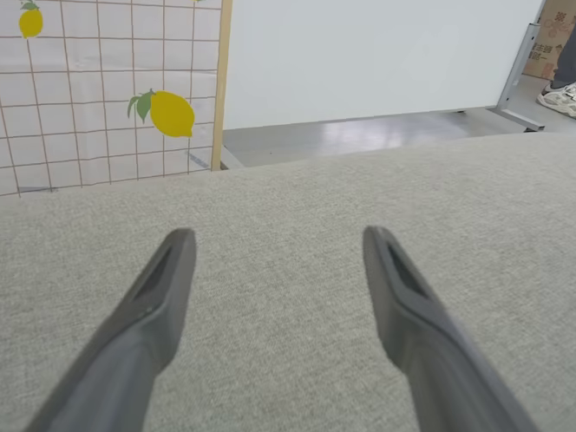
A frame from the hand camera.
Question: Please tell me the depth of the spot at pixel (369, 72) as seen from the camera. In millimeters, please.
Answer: 1126 millimeters

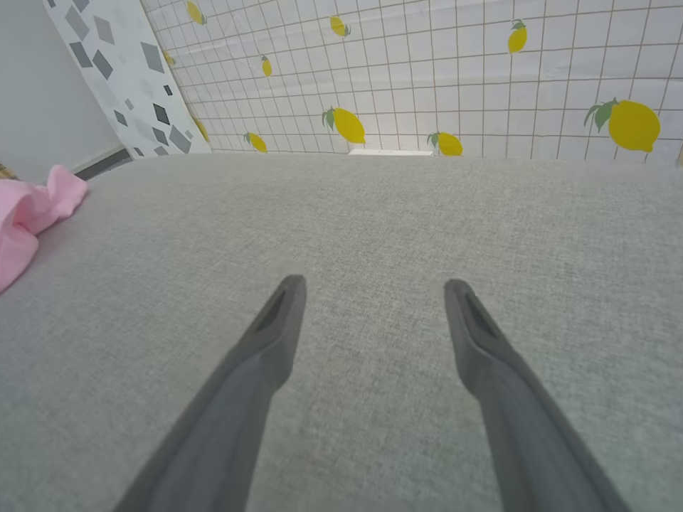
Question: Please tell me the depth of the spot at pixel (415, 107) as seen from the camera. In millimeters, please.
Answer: 753 millimeters

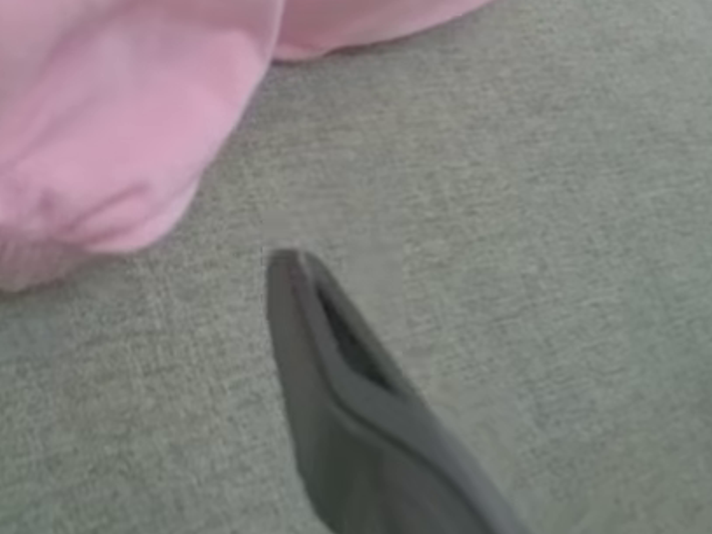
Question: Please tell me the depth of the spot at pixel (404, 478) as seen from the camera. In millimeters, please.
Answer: 81 millimeters

